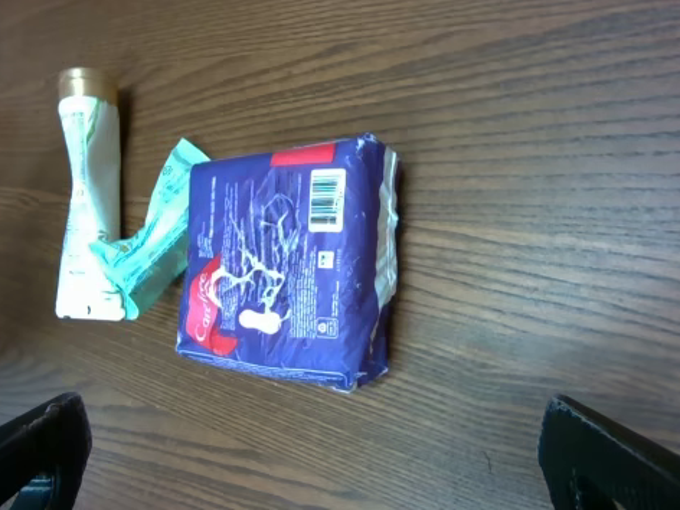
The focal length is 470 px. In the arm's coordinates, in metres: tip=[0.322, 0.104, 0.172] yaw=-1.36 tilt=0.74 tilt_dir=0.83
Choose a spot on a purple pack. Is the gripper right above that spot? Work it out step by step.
Purple pack: pixel (291, 277)
Where the gripper would land: (469, 360)
Error right in the image ~ -0.078 m
Error up in the image ~ 0.042 m
Image right, in the arm's axes = (cos(yaw), sin(yaw)) = (cos(-1.36), sin(-1.36)) = (0.209, -0.978)
Image up, in the arm's axes = (-sin(yaw), cos(yaw)) = (0.978, 0.209)
Move = error right * image right + error up * image up = -0.078 * (0.209, -0.978) + 0.042 * (0.978, 0.209) = (0.025, 0.085) m
New position = tip + move = (0.322, 0.104) + (0.025, 0.085) = (0.347, 0.189) m
Distance to move = sqrt(0.025**2 + 0.085**2) = 0.089 m
Lined up (within 0.02 m)? 0.089 >= 0.02, so no
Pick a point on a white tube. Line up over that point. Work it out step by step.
White tube: pixel (90, 300)
Where the gripper would land: (469, 360)
Error right in the image ~ -0.274 m
Error up in the image ~ 0.035 m
Image right, in the arm's axes = (cos(yaw), sin(yaw)) = (cos(-1.36), sin(-1.36)) = (0.209, -0.978)
Image up, in the arm's axes = (-sin(yaw), cos(yaw)) = (0.978, 0.209)
Move = error right * image right + error up * image up = -0.274 * (0.209, -0.978) + 0.035 * (0.978, 0.209) = (-0.023, 0.275) m
New position = tip + move = (0.322, 0.104) + (-0.023, 0.275) = (0.299, 0.379) m
Distance to move = sqrt((-0.023)**2 + 0.275**2) = 0.276 m
Lined up to begin with (within 0.02 m)? 0.276 >= 0.02, so no
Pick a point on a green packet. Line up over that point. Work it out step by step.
Green packet: pixel (140, 260)
Where the gripper would land: (469, 360)
Error right in the image ~ -0.214 m
Error up in the image ~ 0.062 m
Image right, in the arm's axes = (cos(yaw), sin(yaw)) = (cos(-1.36), sin(-1.36)) = (0.209, -0.978)
Image up, in the arm's axes = (-sin(yaw), cos(yaw)) = (0.978, 0.209)
Move = error right * image right + error up * image up = -0.214 * (0.209, -0.978) + 0.062 * (0.978, 0.209) = (0.016, 0.222) m
New position = tip + move = (0.322, 0.104) + (0.016, 0.222) = (0.338, 0.326) m
Distance to move = sqrt(0.016**2 + 0.222**2) = 0.223 m
Lined up to begin with (within 0.02 m)? 0.223 >= 0.02, so no
